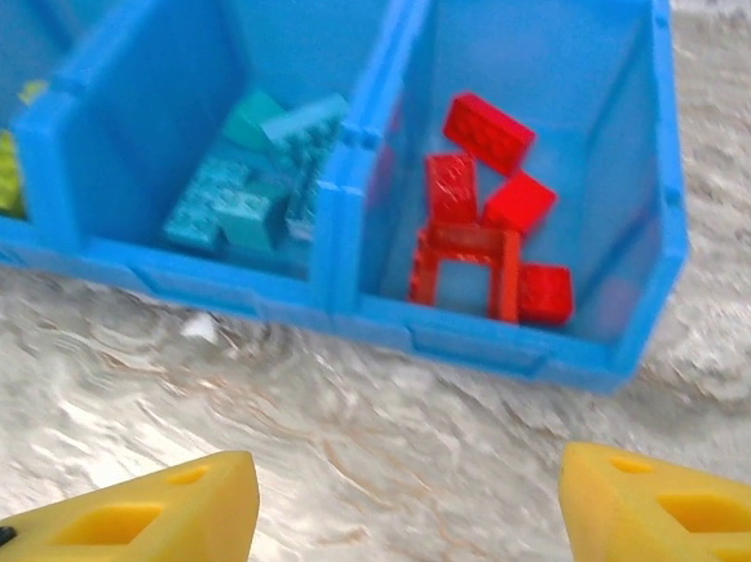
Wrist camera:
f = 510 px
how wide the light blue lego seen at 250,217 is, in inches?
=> 1.6 in
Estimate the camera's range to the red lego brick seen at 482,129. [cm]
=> 35.6 cm
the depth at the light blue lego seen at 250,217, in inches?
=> 11.8 in
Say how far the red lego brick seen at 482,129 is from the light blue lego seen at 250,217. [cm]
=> 17.2 cm
